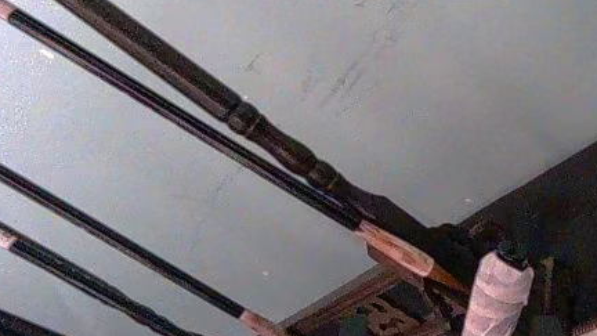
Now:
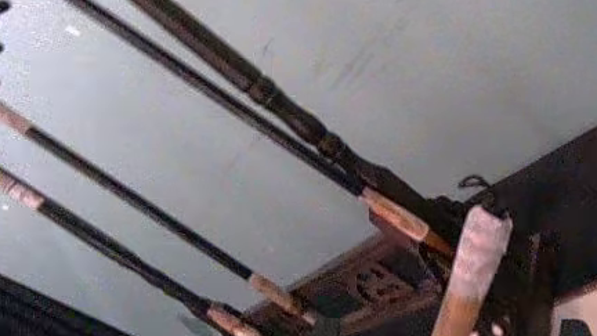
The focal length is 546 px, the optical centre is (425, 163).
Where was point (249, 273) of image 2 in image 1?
[240, 310]
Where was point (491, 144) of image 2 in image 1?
[493, 157]
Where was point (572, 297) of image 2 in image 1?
[593, 328]
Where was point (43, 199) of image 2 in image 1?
[14, 237]
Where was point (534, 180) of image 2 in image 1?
[541, 195]
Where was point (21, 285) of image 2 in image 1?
[9, 316]
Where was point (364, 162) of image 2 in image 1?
[359, 192]
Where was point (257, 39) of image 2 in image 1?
[241, 56]
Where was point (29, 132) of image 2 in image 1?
out of view
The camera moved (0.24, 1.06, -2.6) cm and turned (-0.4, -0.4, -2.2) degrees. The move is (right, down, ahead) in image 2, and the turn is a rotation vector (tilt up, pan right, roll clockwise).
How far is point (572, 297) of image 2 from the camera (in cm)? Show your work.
Same point in image 1: (593, 328)
Lens distortion: small
With the camera's turn undone = (593, 328) rotated by (0.4, 0.4, 2.2) degrees = (590, 331)
Disparity in y = 331 - 297 = 34 px
Pixels from centre = 331 - 163 = 168 px
Depth = (focal length · move down - pixels from centre · move ahead) / disparity = (546 · 1.06 - 168 · (-2.6)) / 34 = (578.76 - (-436.8)) / 34 = 1015.56 / 34 = 29.9 cm
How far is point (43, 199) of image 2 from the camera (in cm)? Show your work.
Same point in image 1: (14, 237)
Lens distortion: small
With the camera's turn undone = (14, 237) rotated by (0.4, 0.4, 2.2) degrees = (18, 217)
Disparity in x = 18 - 43 = -25 px
Pixels from centre = 18 - 425 = -407 px
Depth = (focal length · move right - pixels from centre · move ahead) / disparity = (546 · 0.24 - (-407) · (-2.6)) / (-25) = (131.04 - 1058.2) / (-25) = -927.16 / (-25) = 37.1 cm
